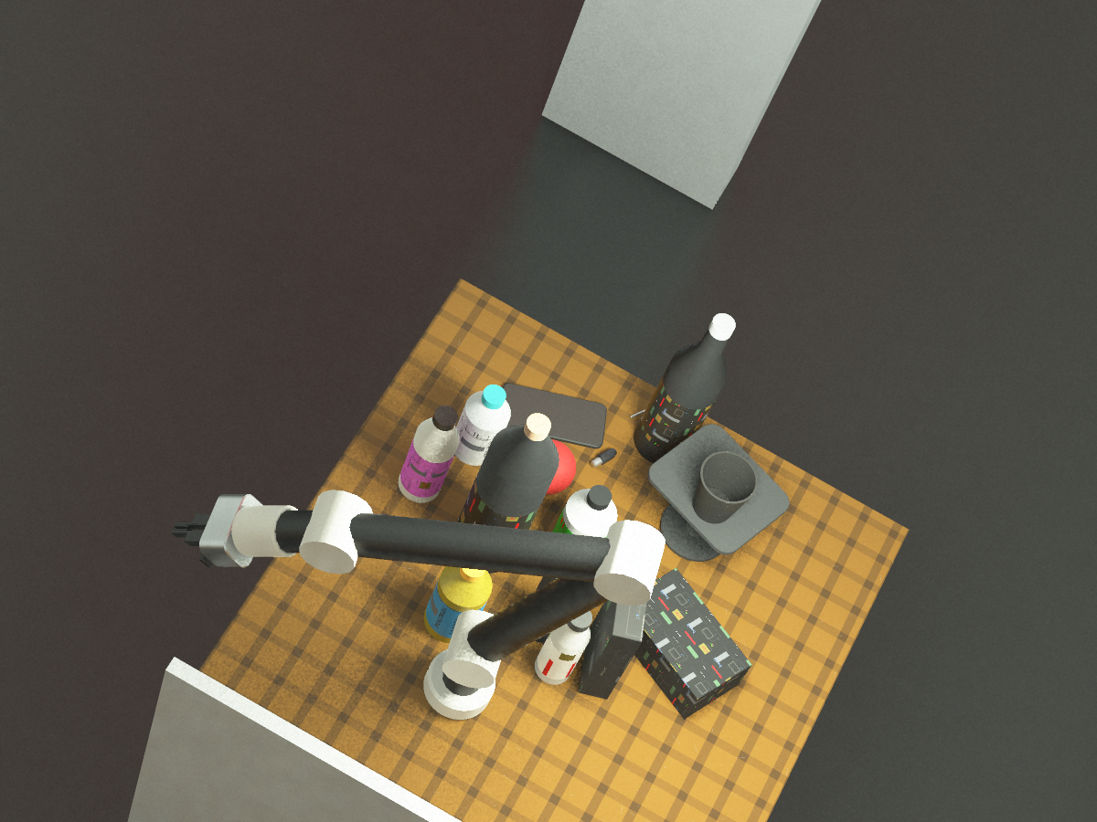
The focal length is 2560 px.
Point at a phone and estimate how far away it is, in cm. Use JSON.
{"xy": [562, 414], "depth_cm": 345.2}
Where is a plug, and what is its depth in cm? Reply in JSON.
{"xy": [603, 458], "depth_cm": 342.4}
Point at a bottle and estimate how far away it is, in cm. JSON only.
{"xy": [563, 649], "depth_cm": 316.9}
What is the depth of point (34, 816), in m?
3.944
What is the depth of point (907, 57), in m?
5.167
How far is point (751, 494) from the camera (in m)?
3.228
